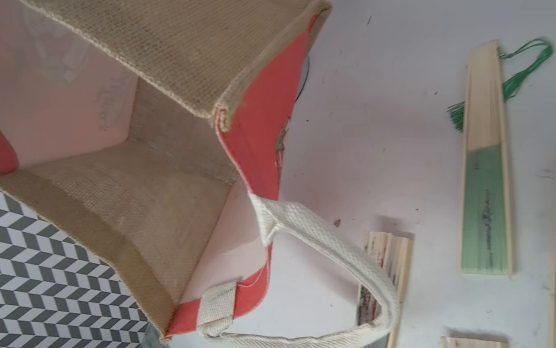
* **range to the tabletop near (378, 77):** 394mm
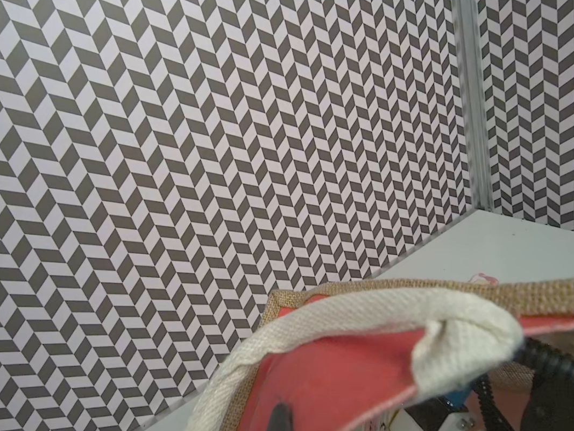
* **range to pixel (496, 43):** 726mm
